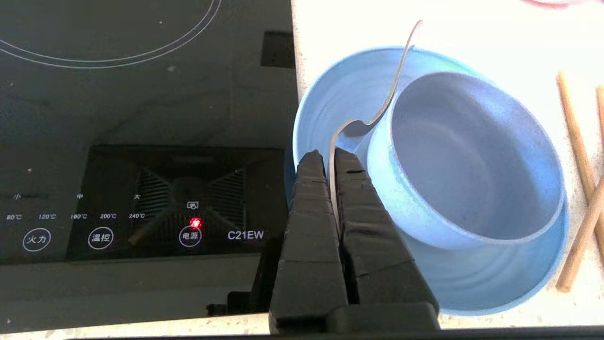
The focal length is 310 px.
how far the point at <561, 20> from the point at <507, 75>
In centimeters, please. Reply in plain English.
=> The real-world distance between the point at <561, 20> and the point at <507, 75> is approximately 12.3 centimeters.
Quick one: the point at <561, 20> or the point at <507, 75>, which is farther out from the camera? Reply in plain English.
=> Between the point at <507, 75> and the point at <561, 20>, the greater distance from the camera belongs to the point at <561, 20>.
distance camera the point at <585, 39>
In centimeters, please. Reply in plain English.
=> The camera is separated from the point at <585, 39> by 31.7 centimeters.
